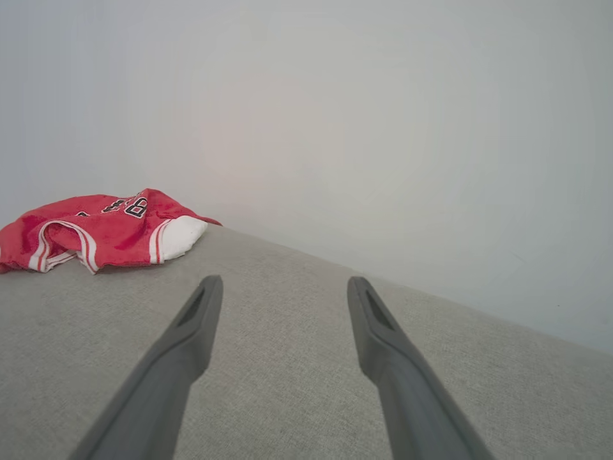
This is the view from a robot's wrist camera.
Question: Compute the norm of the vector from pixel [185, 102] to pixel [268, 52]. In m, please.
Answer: The straight-line distance between pixel [185, 102] and pixel [268, 52] is 0.240 m.

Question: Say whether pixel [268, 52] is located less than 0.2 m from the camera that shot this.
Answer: no

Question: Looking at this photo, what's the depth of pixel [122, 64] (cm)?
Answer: The z-distance from the camera to pixel [122, 64] is 77.3 cm.

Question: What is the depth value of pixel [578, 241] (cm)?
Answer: Pixel [578, 241] is at a depth of 47.2 cm.

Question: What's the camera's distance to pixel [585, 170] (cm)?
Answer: Looking through the camera, pixel [585, 170] is about 44.7 cm away.

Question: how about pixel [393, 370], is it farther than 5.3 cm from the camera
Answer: yes

